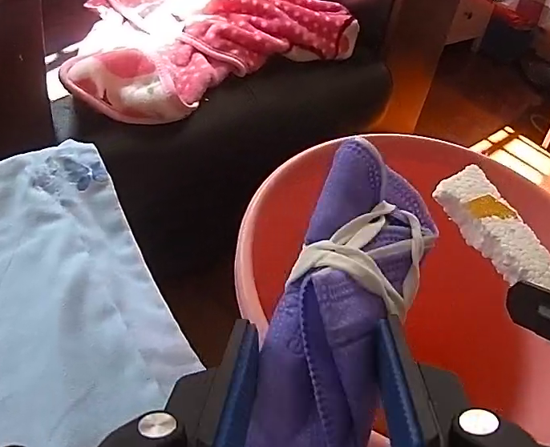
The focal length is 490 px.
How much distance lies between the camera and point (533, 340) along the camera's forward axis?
0.305m

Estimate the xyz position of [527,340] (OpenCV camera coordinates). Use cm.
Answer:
(17.6, 8.4, 31.1)

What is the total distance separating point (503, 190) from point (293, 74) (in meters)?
0.448

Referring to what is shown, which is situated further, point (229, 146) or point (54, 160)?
point (229, 146)

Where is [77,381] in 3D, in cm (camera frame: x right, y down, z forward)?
(-9.1, 7.2, 20.6)

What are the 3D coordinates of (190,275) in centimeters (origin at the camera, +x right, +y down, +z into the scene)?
(-13.1, 8.1, 75.6)

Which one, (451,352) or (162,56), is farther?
(162,56)

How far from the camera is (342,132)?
0.758 metres

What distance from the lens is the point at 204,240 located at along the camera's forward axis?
0.703m

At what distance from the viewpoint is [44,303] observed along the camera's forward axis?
0.763 feet

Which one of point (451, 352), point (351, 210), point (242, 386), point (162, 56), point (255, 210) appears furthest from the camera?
point (162, 56)

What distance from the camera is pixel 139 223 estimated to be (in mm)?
600

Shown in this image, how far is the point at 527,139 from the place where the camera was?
1.363 meters

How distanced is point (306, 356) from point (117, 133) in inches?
19.63

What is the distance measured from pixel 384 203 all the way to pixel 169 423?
96 mm

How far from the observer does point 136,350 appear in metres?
0.217

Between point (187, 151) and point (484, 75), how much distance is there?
1.458m

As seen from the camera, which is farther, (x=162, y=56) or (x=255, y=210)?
(x=162, y=56)

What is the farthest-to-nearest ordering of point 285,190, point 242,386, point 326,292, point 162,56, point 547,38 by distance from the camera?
point 547,38 → point 162,56 → point 285,190 → point 326,292 → point 242,386

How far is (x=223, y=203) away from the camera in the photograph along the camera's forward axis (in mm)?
680

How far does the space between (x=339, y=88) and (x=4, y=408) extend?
25.02 inches

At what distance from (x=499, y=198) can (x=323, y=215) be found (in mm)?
115

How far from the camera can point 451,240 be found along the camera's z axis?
13.44 inches
